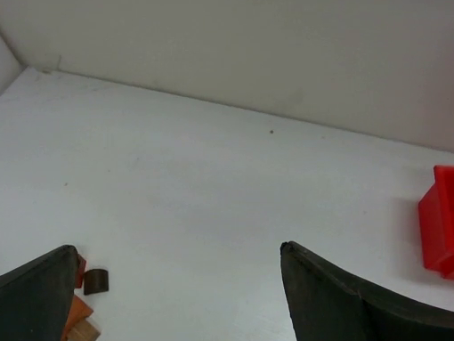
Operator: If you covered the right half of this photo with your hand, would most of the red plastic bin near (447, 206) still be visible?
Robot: no
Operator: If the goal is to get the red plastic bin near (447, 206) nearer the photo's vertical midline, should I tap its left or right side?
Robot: right
